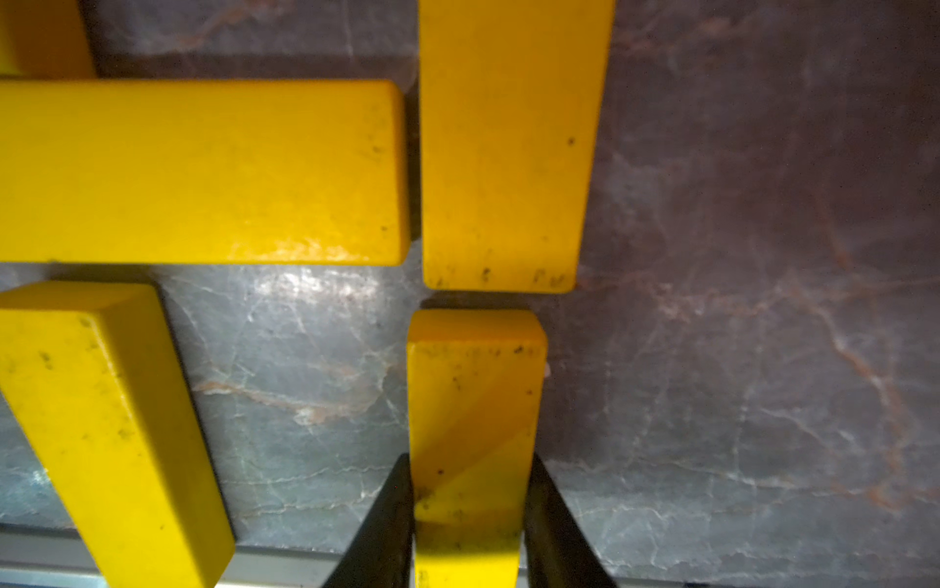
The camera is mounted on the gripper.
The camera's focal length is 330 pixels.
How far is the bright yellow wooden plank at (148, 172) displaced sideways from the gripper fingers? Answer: 0.056 m left
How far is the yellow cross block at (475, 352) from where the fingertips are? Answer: 0.044 m
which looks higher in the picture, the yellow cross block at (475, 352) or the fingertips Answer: the yellow cross block at (475, 352)
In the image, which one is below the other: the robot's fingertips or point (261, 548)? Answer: point (261, 548)
